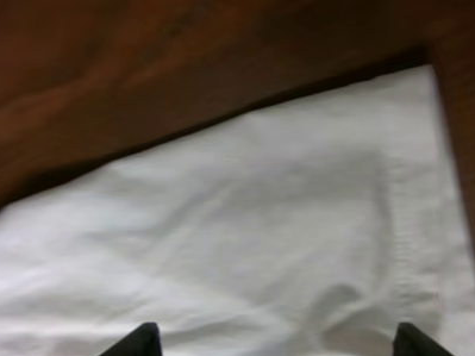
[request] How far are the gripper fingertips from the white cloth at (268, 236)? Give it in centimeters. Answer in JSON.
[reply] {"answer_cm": 9.7}
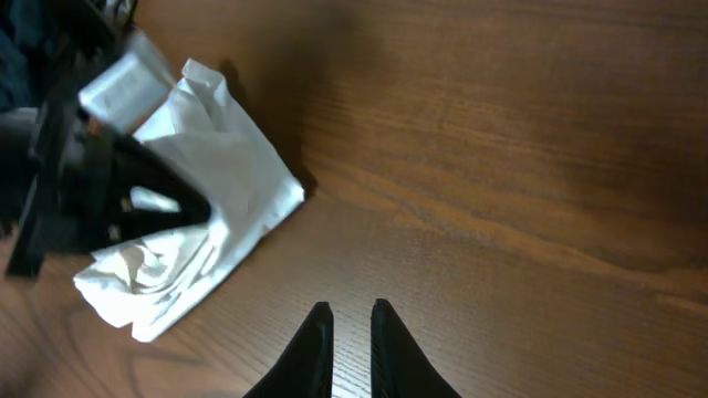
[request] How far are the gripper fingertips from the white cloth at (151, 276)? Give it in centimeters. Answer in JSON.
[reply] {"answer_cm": 28.9}
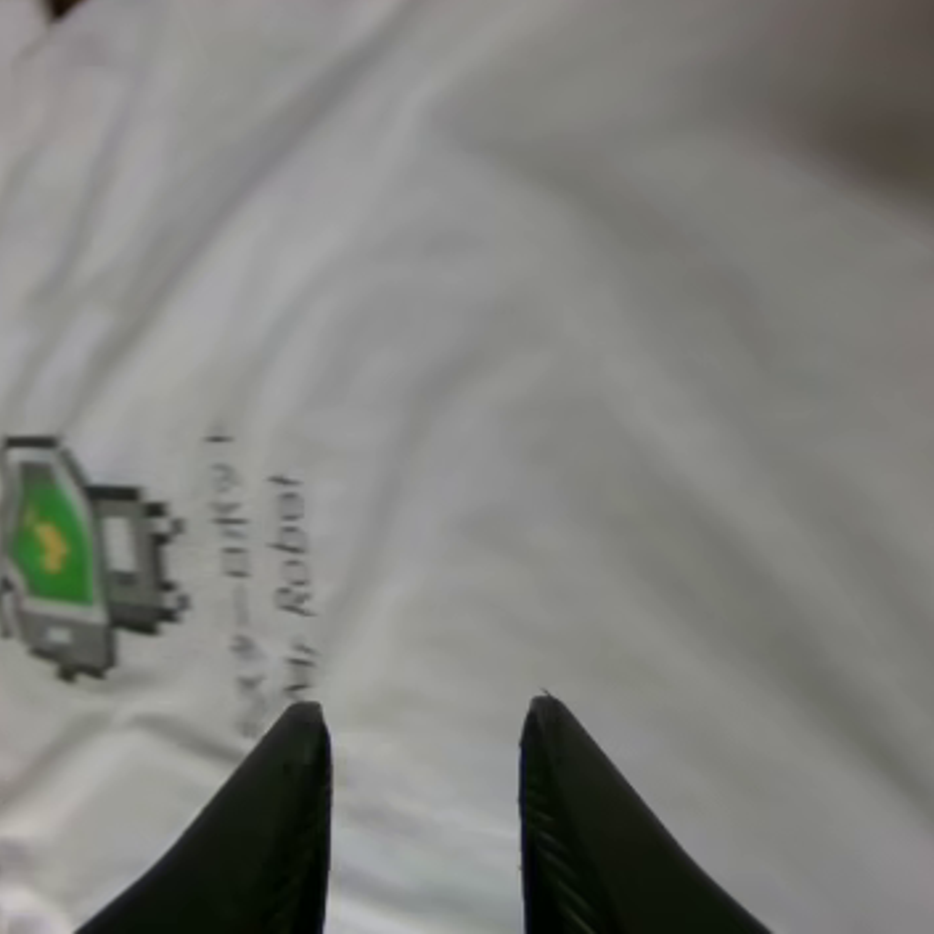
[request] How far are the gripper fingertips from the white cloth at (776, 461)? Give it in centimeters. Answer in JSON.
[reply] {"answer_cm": 13.2}
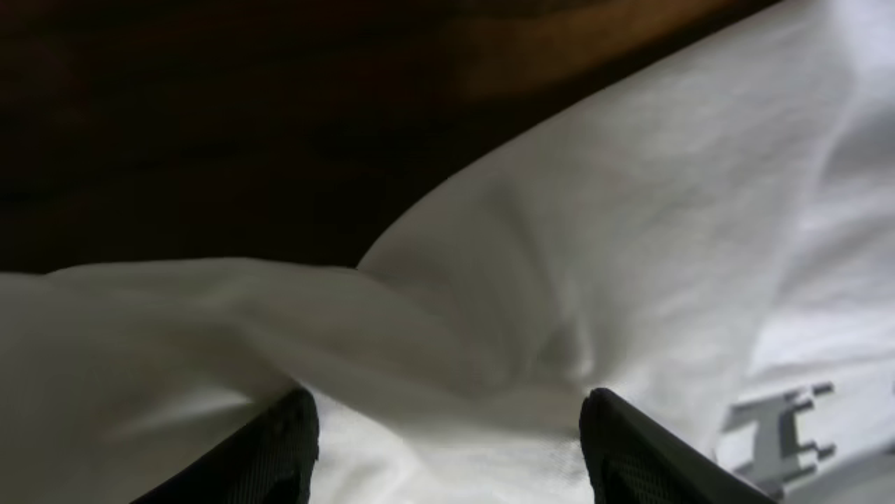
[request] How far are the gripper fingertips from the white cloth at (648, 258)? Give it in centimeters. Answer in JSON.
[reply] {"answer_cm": 6.3}
